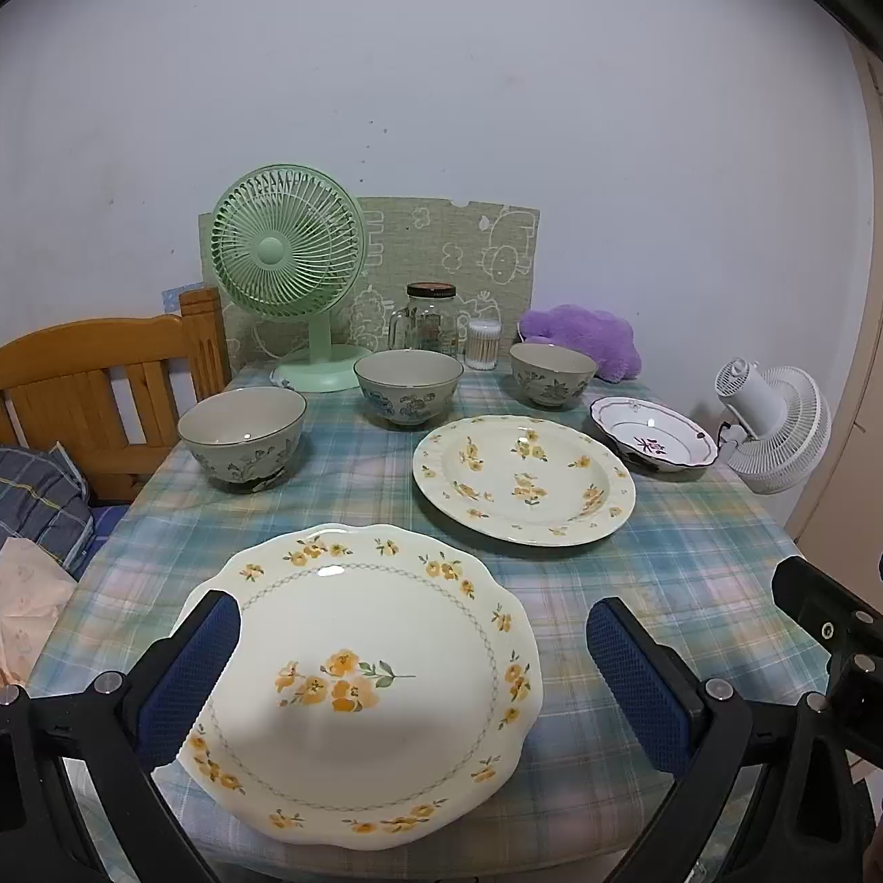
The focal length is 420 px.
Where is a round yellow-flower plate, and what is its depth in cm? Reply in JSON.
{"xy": [517, 479], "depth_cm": 39.6}
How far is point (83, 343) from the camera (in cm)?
63.6
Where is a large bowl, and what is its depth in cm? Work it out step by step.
Position in the image: (408, 388)
Edge pixels: (360, 389), (456, 385)
Size in pixels = sqrt((456 - 360)^2 + (389 - 385)^2) = 96 px
Physical size: about 10.2 cm
Depth = focal length * physical size / size in pixels = 420 * 10.2 / 96 = 44.6 cm
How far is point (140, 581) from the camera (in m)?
0.27
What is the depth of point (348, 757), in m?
0.18
